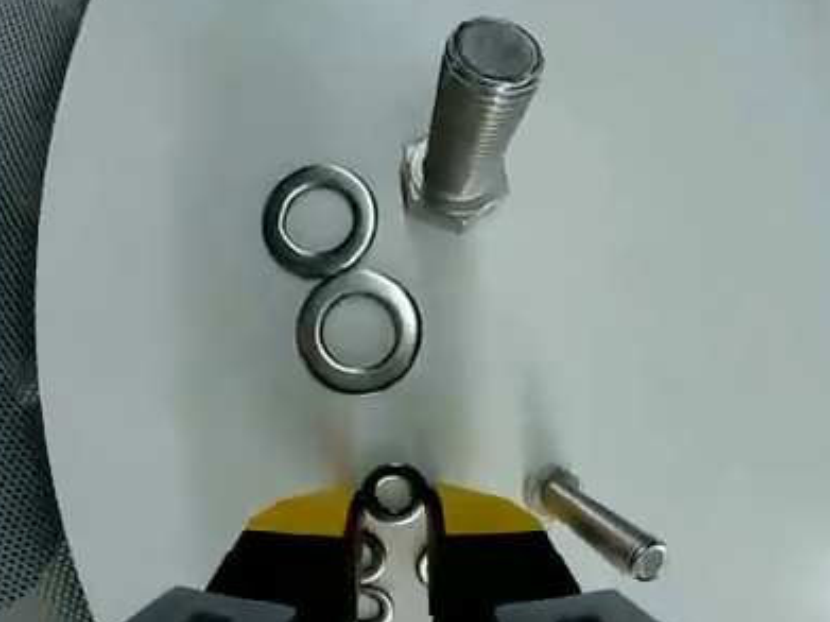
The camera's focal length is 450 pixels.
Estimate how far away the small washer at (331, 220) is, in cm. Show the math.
True size ≈ 3.6 cm
Edges: (262, 220), (376, 220)
Size in the image = 376 − 262 = 114 px
Depth = focal length × true size ÷ size in the image = 450 × 3.6 ÷ 114 = 14.2 cm
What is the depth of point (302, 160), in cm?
14.0
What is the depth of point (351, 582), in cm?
7.0
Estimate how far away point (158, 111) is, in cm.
14.6
